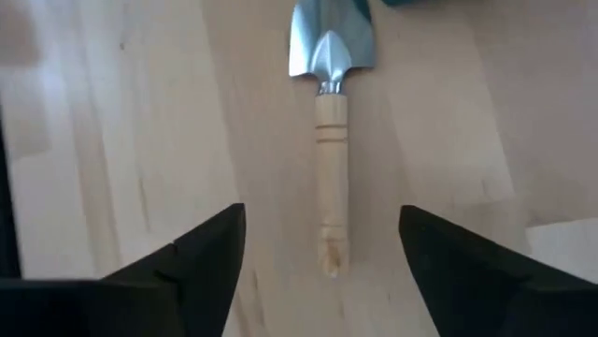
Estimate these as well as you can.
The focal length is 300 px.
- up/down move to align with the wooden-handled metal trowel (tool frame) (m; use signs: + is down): -0.070
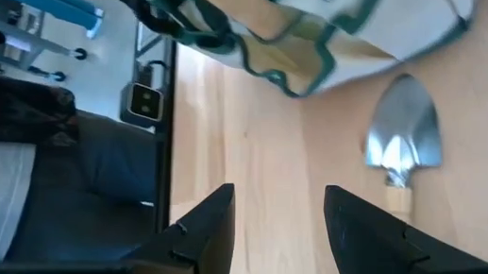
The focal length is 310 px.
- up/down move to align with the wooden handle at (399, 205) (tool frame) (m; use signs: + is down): 0.048
